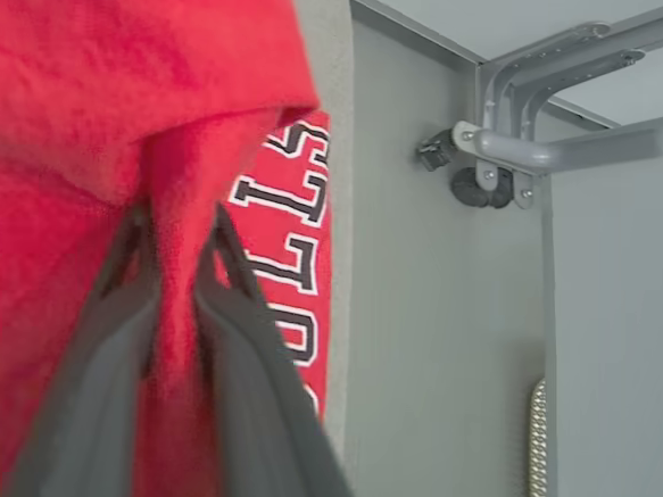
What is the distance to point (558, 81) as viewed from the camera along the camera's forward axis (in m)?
0.877

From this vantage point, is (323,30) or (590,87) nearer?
(323,30)

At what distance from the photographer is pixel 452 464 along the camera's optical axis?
2.726ft

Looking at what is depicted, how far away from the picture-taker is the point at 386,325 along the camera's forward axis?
77.4 cm

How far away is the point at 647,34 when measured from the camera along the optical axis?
82.3 cm

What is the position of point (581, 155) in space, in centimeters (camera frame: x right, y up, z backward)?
(34.6, 13.7, -88.7)

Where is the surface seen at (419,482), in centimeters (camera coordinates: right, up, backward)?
(10.3, -29.3, -78.5)

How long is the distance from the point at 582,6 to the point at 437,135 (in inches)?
9.41

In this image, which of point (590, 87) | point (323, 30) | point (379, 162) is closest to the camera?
point (323, 30)

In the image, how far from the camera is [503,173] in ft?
2.918

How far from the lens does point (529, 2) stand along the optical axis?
77.4cm

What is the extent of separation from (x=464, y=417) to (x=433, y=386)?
2.83 inches

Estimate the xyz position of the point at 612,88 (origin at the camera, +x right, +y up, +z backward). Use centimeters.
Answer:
(41.9, 24.9, -95.1)

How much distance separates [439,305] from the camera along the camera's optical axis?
0.840 m

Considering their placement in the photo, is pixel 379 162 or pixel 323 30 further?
pixel 379 162

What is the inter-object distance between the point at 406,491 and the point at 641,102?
2.255 feet

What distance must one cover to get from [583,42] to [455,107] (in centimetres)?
17.9

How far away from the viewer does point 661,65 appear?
0.888 m

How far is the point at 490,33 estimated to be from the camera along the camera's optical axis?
2.752 feet

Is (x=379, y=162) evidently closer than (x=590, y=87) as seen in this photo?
Yes

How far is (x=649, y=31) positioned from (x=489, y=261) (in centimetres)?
36.9

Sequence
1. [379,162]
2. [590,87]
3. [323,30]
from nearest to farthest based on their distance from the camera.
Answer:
[323,30]
[379,162]
[590,87]

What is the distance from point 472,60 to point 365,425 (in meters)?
0.556
